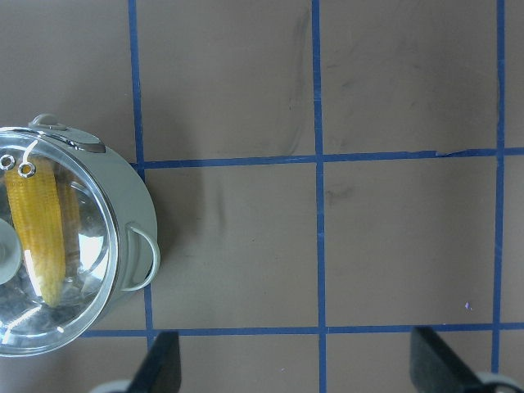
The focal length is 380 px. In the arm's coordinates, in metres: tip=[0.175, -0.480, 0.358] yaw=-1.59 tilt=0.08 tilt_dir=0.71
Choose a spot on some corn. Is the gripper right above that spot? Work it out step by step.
Corn: at (37, 237)
Spot straight below the gripper: (287, 229)
Offset right in the image ≈ -0.291 m
Offset up in the image ≈ 0.005 m, ignoring height (the point only appears below the landing spot because of the viewpoint)
Image right, in the arm's axes = (cos(yaw), sin(yaw)) = (cos(-1.59), sin(-1.59)) = (-0.019, -1.000)
Image up, in the arm's axes = (-sin(yaw), cos(yaw)) = (1.000, -0.019)
Move = offset right × image right + offset up × image up = -0.291 × (-0.019, -1.000) + 0.005 × (1.000, -0.019) = (0.011, 0.291) m
Goal = tip + move = (0.175, -0.480) + (0.011, 0.291) = (0.186, -0.189) m
Length of the move = √(0.011² + 0.291²) = 0.291 m
Lined up (within 0.02 m)? 0.291 ≥ 0.02, so no
